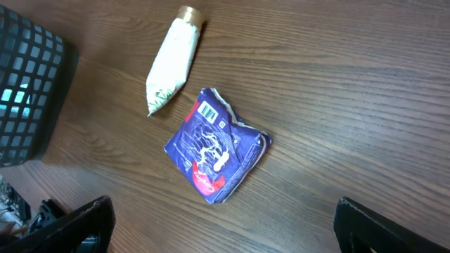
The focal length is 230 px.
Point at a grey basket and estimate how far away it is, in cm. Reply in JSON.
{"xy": [28, 92], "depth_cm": 51.5}
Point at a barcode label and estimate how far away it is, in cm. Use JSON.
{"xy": [205, 111], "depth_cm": 33.4}
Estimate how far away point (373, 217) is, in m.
0.073
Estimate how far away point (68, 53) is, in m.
0.566
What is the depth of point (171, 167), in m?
0.424
